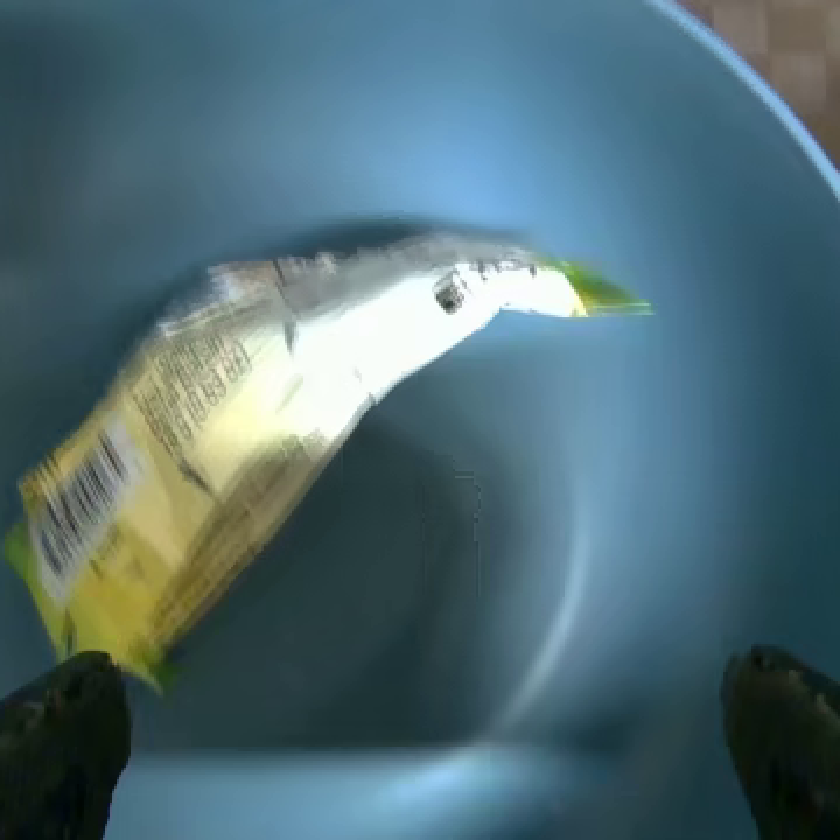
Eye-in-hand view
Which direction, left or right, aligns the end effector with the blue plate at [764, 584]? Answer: Right
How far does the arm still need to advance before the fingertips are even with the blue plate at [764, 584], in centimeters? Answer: 3.0 centimeters
